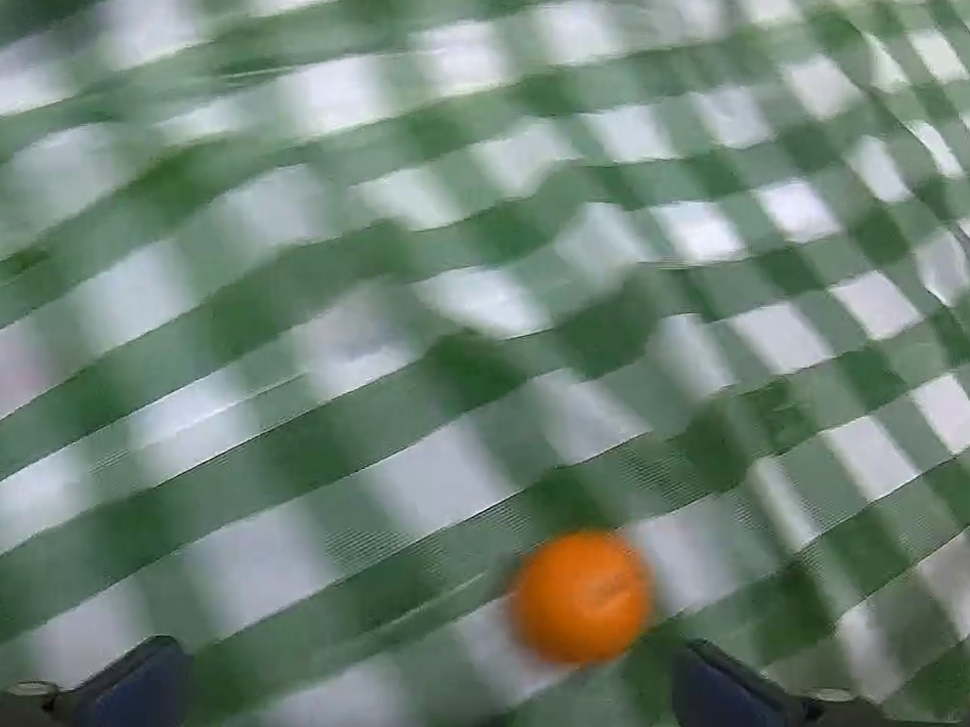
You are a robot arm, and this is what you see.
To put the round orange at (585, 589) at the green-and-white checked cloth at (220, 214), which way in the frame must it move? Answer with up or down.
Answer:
up
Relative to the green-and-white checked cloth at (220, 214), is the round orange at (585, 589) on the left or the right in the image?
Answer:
right
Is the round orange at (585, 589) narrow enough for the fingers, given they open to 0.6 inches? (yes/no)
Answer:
no
